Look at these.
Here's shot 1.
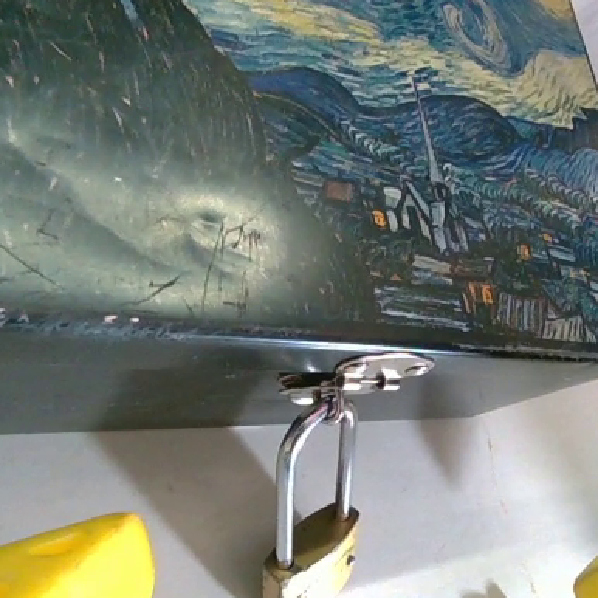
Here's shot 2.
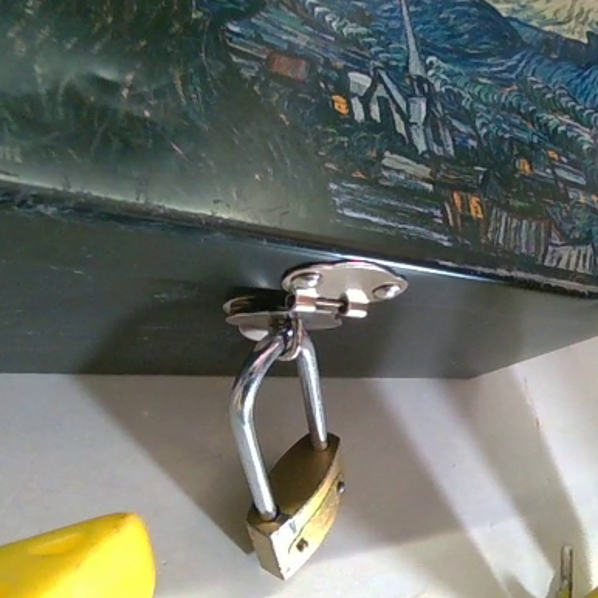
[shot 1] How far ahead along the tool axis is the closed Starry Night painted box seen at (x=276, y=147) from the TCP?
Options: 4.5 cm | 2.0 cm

4.5 cm

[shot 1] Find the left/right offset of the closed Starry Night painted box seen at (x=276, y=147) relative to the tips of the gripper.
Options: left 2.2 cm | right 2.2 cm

left 2.2 cm

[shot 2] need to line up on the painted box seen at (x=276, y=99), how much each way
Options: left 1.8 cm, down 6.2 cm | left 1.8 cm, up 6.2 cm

left 1.8 cm, up 6.2 cm

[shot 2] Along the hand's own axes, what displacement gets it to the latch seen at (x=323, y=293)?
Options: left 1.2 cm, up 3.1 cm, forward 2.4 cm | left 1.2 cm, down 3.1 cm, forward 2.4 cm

left 1.2 cm, up 3.1 cm, forward 2.4 cm

